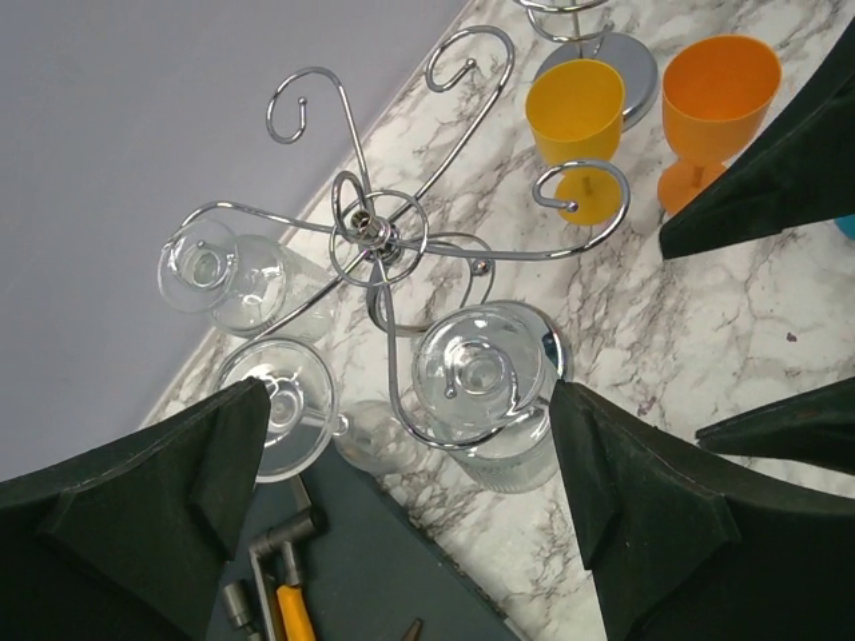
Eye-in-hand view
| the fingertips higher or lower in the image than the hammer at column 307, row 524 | higher |
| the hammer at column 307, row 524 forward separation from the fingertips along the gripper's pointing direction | 3.9 in |
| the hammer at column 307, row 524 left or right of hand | left |
